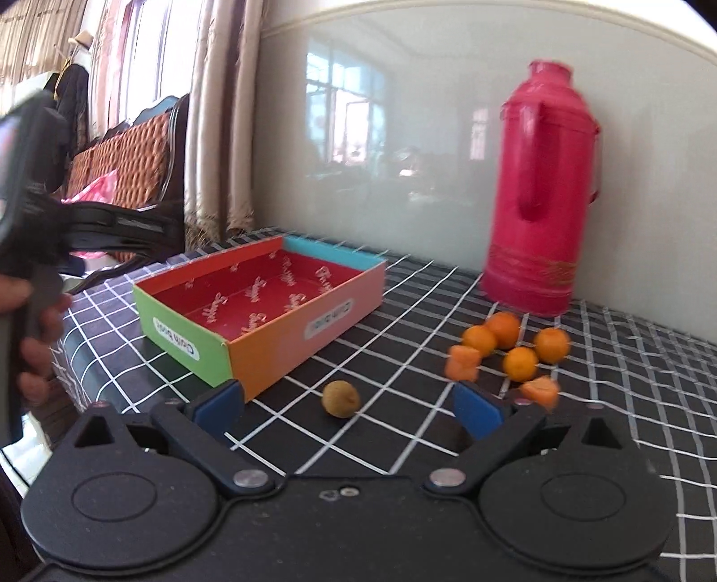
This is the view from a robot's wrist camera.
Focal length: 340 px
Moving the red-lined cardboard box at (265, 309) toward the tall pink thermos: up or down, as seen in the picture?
up
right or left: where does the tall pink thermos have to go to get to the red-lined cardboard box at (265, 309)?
left
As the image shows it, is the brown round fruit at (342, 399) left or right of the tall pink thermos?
left
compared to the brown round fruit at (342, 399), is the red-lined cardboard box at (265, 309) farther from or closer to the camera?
farther
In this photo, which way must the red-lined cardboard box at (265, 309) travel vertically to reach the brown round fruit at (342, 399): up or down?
down
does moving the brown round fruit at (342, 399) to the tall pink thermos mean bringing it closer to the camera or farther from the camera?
farther
